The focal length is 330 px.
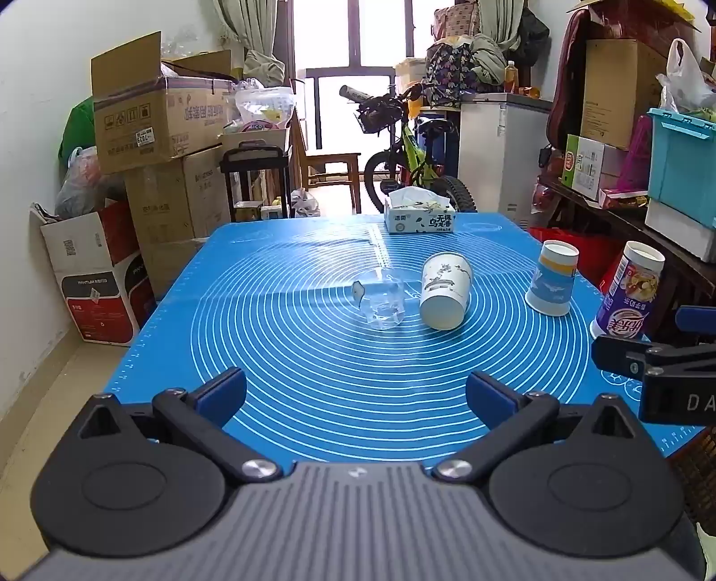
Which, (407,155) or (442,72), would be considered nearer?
(407,155)

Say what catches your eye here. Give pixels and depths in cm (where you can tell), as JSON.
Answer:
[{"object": "clear plastic cup", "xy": [381, 304]}, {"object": "blue-and-white paper cup", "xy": [553, 278], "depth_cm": 36.2}, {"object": "blue mat", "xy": [313, 358], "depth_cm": 32.8}, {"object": "purple milk-tea cup", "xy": [627, 291], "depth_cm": 28.0}, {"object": "tissue box", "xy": [419, 217], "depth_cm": 60.4}, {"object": "white paper cup", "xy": [445, 289], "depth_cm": 34.2}]

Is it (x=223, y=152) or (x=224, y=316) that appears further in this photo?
(x=223, y=152)

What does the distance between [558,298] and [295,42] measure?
7.885ft

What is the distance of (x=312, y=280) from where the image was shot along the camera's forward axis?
470 mm

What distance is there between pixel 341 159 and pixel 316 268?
1.568 metres

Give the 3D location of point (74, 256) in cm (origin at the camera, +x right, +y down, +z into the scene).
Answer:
(-94.0, -11.9, 79.4)

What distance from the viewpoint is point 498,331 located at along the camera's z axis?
35.7 centimetres

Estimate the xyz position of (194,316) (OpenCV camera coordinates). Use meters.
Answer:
(-0.212, 0.031, 0.393)

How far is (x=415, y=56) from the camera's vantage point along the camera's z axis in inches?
97.03

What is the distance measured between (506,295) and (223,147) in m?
0.823

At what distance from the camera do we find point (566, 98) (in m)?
0.965

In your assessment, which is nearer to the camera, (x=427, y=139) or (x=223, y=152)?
(x=223, y=152)

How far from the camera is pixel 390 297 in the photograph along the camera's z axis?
426mm

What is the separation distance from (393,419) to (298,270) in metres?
0.300

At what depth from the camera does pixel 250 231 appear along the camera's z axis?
0.657 meters

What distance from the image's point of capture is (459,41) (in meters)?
1.563

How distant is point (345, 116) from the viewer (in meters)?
2.749
